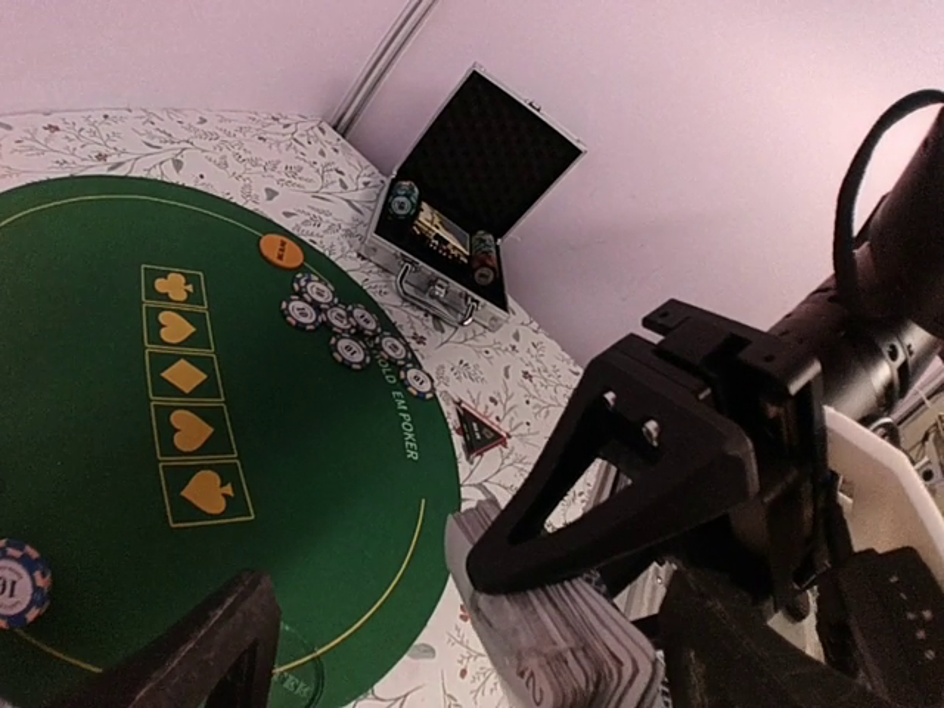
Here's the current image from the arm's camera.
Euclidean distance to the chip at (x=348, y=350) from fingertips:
36.9 centimeters
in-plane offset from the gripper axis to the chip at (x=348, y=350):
10.8 centimeters to the left and 10.6 centimeters down
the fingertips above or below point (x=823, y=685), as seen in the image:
above
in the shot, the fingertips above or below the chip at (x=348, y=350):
below
